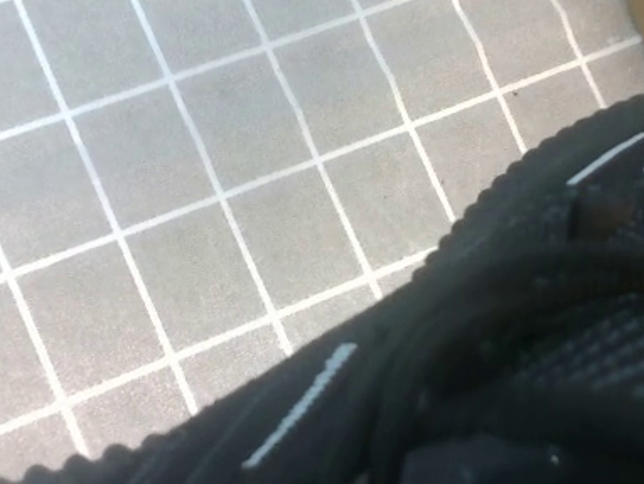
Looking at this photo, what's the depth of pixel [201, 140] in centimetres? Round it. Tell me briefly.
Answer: Roughly 37 cm.
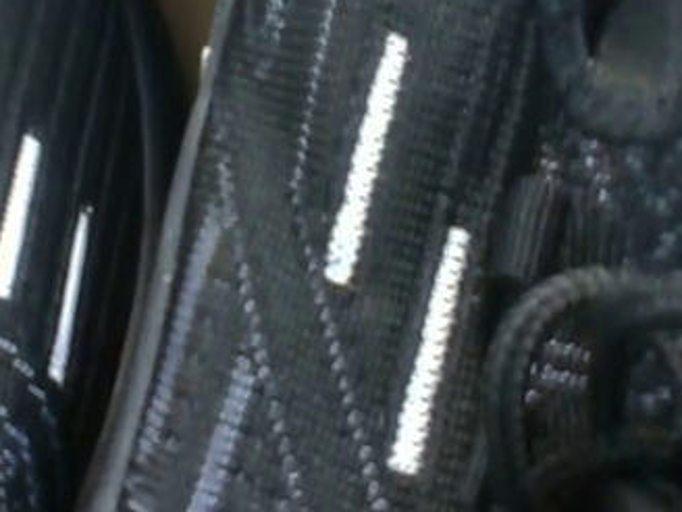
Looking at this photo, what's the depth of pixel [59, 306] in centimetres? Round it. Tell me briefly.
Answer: Roughly 16 cm.
